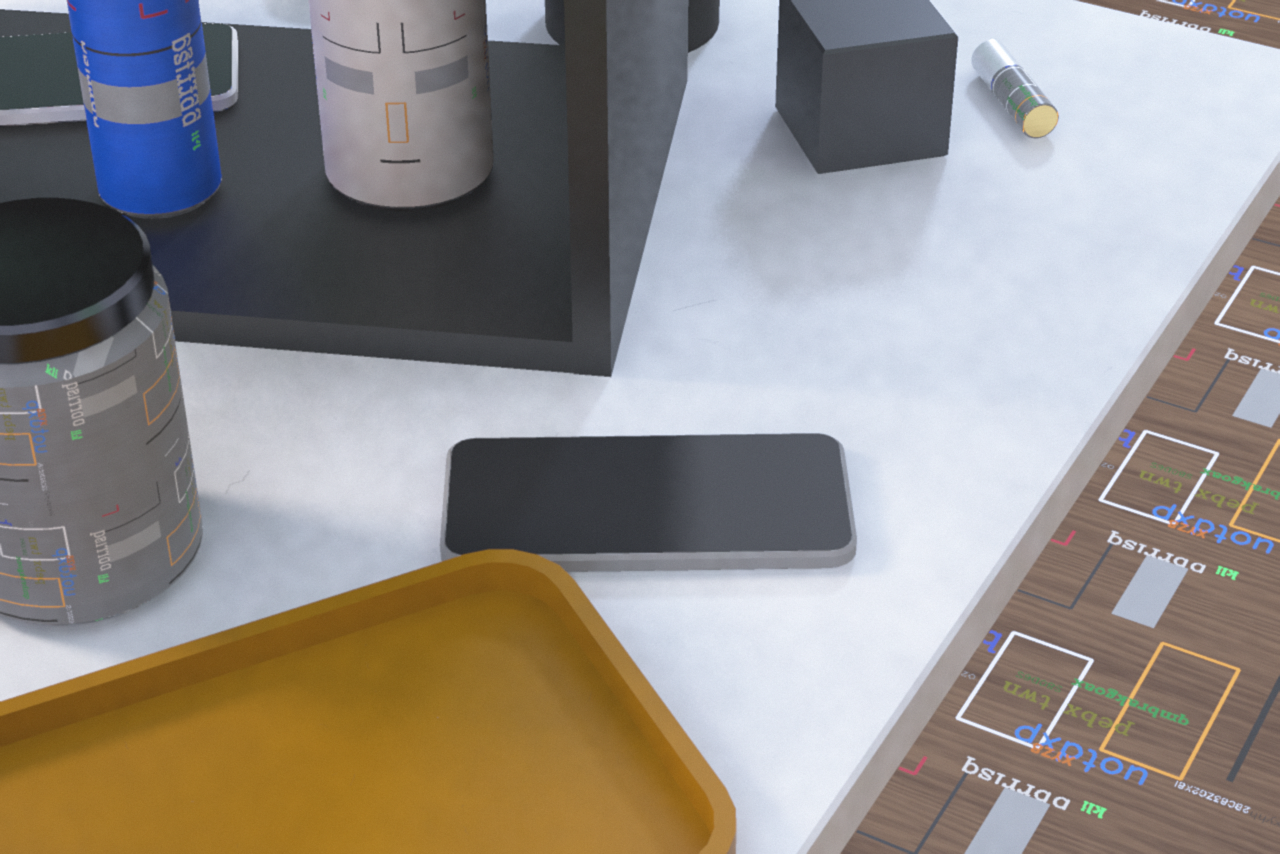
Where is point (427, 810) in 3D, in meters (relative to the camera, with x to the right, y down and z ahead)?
(-0.068, 0.122, 0.746)

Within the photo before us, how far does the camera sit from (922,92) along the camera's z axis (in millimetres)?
1049

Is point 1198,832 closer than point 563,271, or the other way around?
point 563,271

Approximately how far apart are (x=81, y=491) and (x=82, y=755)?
3.44 inches

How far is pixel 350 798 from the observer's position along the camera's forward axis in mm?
751

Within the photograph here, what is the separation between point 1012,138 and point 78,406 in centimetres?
49.8

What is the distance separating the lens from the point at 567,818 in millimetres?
743

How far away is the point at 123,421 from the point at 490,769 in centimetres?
16.8

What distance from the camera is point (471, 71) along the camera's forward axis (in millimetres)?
983

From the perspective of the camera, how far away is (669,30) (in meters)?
1.040

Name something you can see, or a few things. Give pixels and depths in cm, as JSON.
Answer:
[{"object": "phone", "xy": [652, 501], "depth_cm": 86.2}]

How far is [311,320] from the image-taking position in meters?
0.944

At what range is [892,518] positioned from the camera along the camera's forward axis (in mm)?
867

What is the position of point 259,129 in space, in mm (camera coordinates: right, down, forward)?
(-173, -135, 1066)

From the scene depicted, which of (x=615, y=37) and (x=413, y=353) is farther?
(x=413, y=353)

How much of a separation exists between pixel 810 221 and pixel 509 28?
0.754 feet

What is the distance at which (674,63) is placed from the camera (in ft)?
3.512

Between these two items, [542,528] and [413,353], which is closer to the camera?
[542,528]
